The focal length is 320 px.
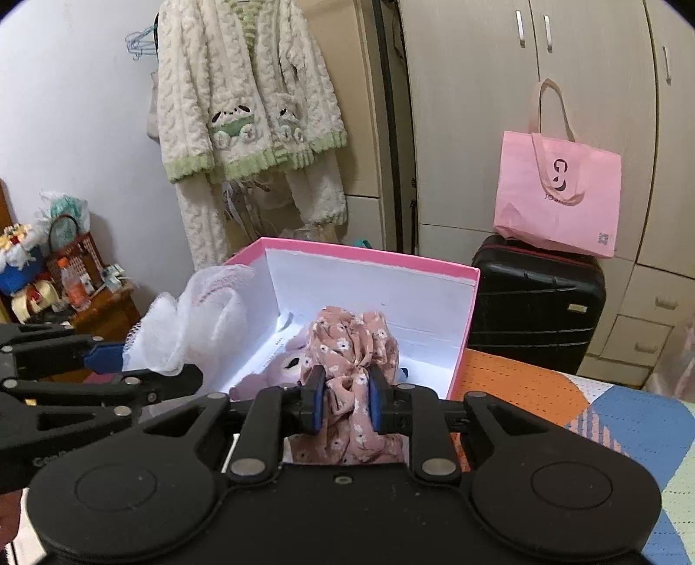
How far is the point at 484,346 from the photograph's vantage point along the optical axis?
31.52 inches

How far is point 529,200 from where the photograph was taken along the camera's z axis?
643 mm

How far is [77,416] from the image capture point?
0.085 m

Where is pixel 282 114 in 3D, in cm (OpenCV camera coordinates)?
(-17.0, -53.1, 81.2)

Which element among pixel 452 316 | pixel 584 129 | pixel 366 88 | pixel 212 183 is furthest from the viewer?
pixel 366 88

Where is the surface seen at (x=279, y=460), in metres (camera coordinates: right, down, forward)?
(-0.013, 0.033, 0.060)

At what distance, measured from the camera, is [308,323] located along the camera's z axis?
13.48 inches

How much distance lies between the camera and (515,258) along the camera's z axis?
0.692 meters

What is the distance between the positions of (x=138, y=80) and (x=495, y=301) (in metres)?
1.512

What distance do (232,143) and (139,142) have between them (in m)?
0.676

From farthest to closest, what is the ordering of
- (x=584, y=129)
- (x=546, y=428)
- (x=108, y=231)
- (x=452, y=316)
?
(x=108, y=231), (x=584, y=129), (x=452, y=316), (x=546, y=428)

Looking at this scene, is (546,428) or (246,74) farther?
(246,74)

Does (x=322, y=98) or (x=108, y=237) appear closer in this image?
(x=322, y=98)

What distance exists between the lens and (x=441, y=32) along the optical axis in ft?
1.955

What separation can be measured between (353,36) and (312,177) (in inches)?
20.48

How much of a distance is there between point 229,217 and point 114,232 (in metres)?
0.513

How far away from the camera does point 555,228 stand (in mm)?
620

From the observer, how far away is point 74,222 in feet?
2.749

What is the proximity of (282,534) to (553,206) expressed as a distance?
2.631 feet

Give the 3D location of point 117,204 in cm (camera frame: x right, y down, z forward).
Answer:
(-91.6, -38.8, 104.7)

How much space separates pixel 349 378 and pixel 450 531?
0.096 metres

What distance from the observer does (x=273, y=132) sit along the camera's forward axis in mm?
802

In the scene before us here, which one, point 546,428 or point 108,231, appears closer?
point 546,428
